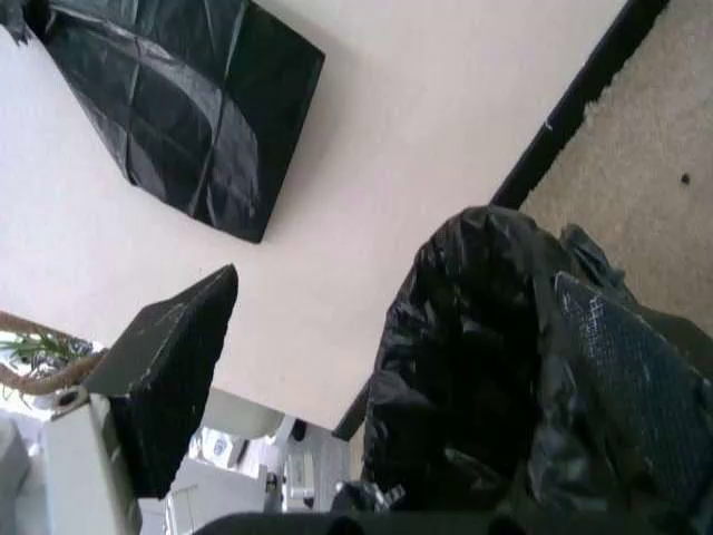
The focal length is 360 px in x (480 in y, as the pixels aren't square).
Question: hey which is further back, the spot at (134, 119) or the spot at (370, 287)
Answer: the spot at (370, 287)

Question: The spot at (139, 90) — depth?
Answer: ~520 millimeters

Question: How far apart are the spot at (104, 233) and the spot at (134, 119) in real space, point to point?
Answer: ~223 millimeters

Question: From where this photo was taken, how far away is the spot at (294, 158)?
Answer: ~613 millimeters

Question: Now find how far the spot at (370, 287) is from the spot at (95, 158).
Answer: ~522 millimeters

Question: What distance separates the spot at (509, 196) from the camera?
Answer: ~654 millimeters

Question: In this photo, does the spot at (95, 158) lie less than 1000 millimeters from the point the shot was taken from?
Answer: yes

